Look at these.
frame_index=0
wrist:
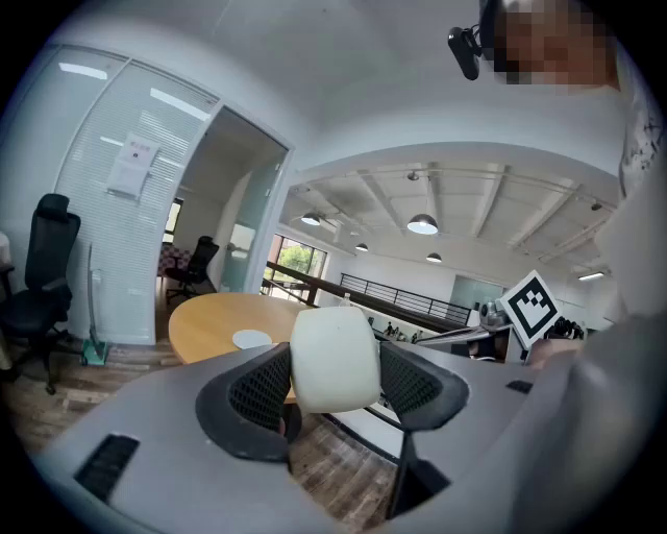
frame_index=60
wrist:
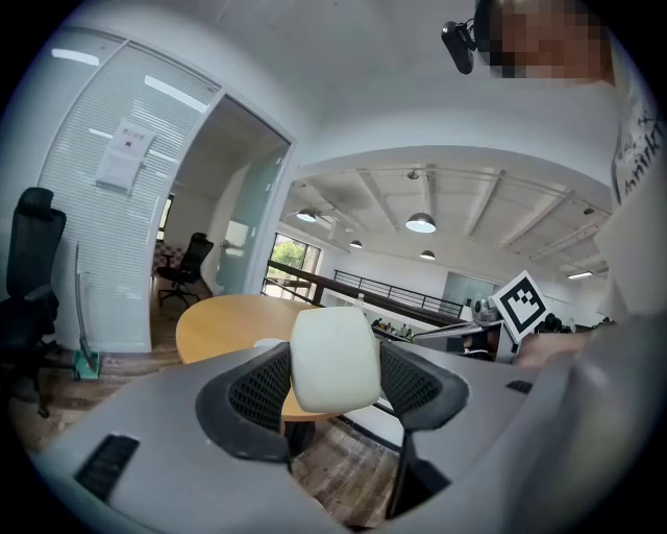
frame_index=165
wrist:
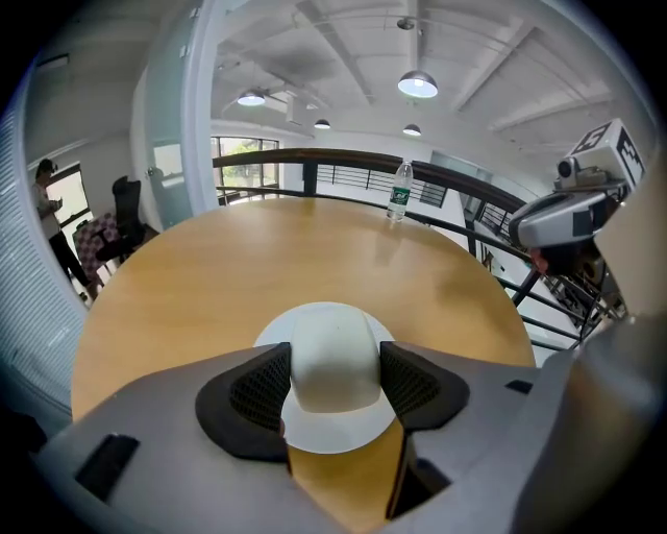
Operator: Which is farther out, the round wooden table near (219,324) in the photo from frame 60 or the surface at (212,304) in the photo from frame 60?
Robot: surface at (212,304) in the photo from frame 60
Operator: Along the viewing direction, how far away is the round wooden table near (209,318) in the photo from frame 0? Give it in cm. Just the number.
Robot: 57.6
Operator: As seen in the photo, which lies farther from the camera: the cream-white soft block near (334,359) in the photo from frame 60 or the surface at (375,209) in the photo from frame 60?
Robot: surface at (375,209) in the photo from frame 60
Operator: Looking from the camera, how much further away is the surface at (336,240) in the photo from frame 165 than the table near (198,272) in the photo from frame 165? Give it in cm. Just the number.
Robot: 13.9
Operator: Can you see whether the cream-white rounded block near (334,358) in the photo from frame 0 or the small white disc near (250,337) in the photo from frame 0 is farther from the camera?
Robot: small white disc
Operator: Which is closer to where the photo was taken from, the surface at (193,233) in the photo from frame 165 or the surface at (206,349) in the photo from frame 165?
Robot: surface at (206,349) in the photo from frame 165
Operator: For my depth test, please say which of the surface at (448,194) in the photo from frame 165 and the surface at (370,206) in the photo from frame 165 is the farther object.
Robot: surface at (448,194) in the photo from frame 165
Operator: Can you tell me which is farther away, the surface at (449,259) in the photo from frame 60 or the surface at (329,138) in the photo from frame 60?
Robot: surface at (449,259) in the photo from frame 60
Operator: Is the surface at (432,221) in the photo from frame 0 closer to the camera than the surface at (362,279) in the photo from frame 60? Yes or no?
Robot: Yes.
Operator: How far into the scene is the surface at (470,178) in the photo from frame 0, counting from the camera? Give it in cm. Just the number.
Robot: 239.7
